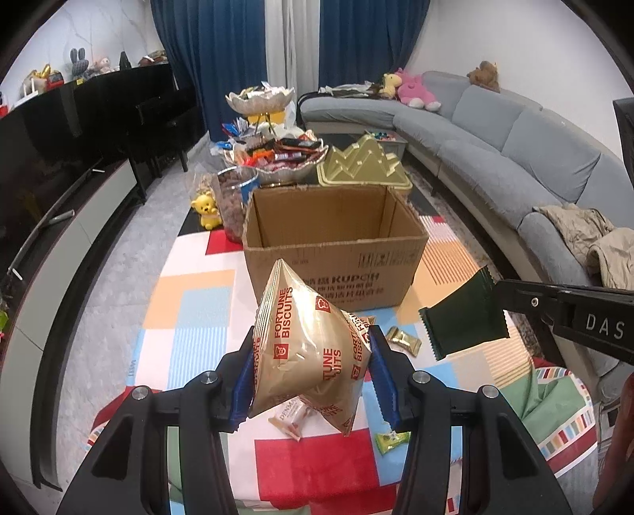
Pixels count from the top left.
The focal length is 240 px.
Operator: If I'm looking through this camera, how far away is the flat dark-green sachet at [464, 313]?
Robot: Maybe 15.2 centimetres.
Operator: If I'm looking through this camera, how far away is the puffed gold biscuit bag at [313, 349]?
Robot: Maybe 8.3 centimetres.
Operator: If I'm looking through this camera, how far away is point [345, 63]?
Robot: Maybe 189.6 centimetres.
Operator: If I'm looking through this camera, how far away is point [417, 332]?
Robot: Maybe 36.1 centimetres.
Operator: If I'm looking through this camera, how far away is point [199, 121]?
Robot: Maybe 206.7 centimetres.
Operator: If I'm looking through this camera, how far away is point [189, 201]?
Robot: Maybe 141.4 centimetres.
